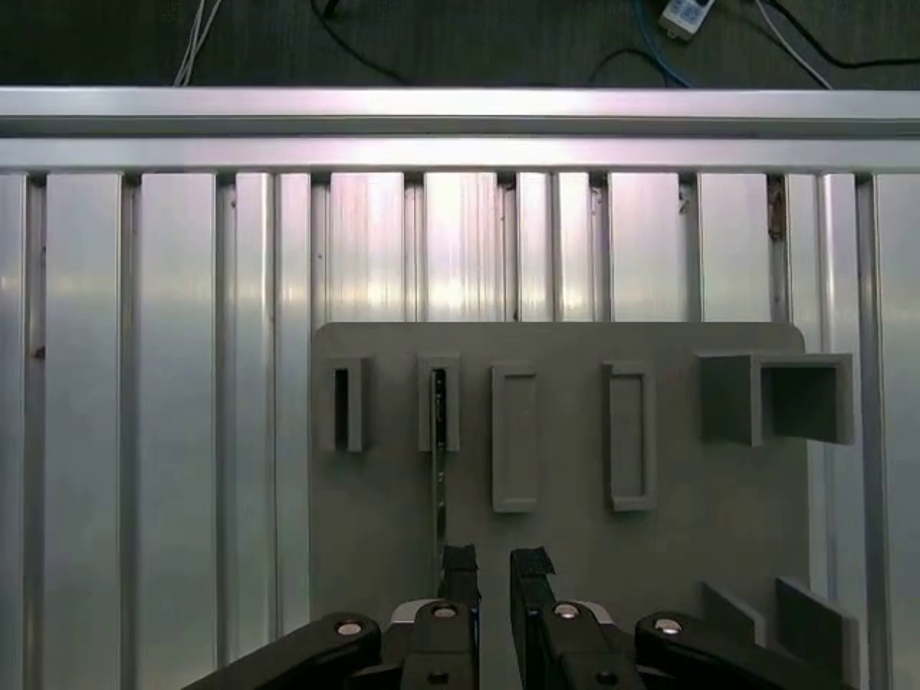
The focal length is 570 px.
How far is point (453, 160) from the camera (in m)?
0.243
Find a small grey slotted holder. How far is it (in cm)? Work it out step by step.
Location: (634, 449)
Edge pixels: (311, 505), (807, 505)
Size in the image = 807 − 311 = 496 px
Actual size ≈ 20.6 cm
Distance = focal length × actual size ÷ size in the image = 570 × 20.6 ÷ 496 = 23.7 cm
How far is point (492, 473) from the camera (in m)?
0.225
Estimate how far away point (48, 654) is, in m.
0.230
